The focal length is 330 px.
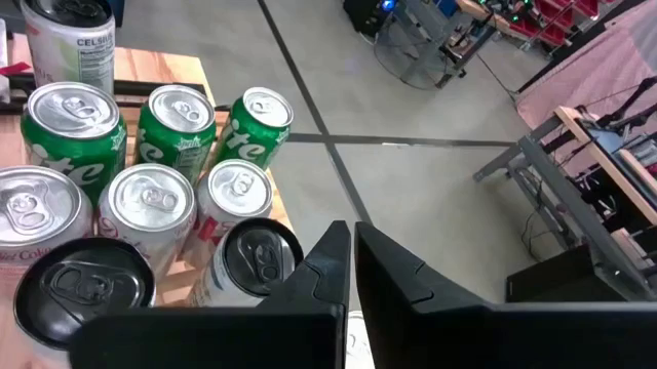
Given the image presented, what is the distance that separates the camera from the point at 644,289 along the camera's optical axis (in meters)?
1.814

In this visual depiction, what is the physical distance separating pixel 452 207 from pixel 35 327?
2399 mm

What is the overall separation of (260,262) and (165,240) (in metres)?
0.077

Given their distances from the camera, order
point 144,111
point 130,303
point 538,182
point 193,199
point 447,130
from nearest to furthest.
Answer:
point 130,303 → point 193,199 → point 144,111 → point 538,182 → point 447,130

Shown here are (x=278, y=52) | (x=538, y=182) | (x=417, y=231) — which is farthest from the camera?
(x=538, y=182)

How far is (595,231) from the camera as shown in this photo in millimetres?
2024

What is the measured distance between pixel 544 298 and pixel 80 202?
2262 millimetres

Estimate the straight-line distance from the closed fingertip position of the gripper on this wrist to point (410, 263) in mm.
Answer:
36

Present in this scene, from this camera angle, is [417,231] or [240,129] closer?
[240,129]

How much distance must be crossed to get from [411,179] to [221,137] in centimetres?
204.5

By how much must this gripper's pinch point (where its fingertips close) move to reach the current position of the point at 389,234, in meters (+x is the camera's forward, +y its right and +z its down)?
(1.790, 0.350, 0.282)

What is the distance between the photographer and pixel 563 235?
2330 mm

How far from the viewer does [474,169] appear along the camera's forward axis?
9.116ft

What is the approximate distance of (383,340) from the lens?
75 mm

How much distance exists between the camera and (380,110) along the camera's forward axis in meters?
2.606

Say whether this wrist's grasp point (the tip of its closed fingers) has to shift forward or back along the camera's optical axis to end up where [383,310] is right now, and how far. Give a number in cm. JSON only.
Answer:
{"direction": "back", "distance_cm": 3.6}

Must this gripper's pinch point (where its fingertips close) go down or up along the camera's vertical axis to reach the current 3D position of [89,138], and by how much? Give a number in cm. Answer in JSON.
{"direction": "up", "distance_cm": 4.9}

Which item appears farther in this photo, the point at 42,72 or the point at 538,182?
the point at 538,182

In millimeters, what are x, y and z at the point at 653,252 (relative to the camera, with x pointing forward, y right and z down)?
(1964, 1947, 425)

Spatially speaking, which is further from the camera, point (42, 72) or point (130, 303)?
point (42, 72)

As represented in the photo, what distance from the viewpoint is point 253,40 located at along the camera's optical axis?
7.645 ft

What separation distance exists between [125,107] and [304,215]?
3.832ft

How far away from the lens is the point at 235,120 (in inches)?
13.03

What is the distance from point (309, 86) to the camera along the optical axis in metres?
2.336

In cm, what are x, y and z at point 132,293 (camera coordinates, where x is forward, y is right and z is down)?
(16.5, -9.7, 5.6)

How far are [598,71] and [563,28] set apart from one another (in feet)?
8.196

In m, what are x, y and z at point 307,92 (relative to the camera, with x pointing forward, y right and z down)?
(2.283, -0.128, -0.608)
